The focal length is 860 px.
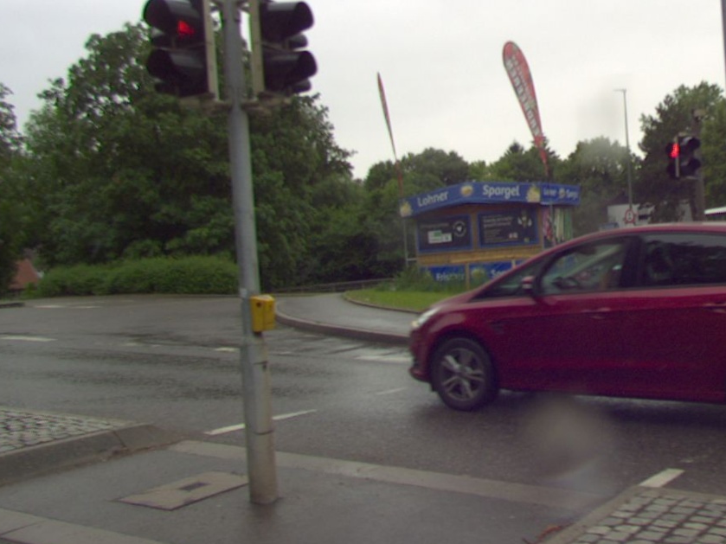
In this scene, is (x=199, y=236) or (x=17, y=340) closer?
(x=17, y=340)

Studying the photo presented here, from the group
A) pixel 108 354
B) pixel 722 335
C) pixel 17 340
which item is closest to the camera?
pixel 722 335

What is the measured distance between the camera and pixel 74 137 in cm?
4161

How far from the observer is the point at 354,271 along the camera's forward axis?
58.2 metres

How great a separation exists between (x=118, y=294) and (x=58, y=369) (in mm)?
26605

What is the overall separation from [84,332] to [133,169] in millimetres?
24108

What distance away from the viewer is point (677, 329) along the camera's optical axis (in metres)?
6.44

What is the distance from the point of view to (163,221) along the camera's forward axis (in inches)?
1625

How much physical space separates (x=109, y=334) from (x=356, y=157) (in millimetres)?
51421

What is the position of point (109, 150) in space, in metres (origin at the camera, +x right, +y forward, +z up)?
(-12.15, 45.93, 5.83)

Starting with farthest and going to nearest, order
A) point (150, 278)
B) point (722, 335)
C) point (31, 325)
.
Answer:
point (150, 278) → point (31, 325) → point (722, 335)

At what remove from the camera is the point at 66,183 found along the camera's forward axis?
154ft

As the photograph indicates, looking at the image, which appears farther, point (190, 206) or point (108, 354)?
point (190, 206)

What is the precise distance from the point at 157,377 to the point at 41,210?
41.4 m

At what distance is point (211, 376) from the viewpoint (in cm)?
1138

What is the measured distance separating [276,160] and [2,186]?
14.7 m

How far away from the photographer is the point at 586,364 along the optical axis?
22.8 feet

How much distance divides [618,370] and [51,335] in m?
15.0

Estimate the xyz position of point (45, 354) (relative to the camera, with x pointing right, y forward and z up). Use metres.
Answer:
(-5.01, 15.43, -1.29)

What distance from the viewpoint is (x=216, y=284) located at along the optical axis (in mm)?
38675

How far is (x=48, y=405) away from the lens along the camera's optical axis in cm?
962

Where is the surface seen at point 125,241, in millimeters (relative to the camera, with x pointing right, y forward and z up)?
(-10434, 42287, 1351)

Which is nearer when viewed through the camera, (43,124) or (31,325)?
(31,325)
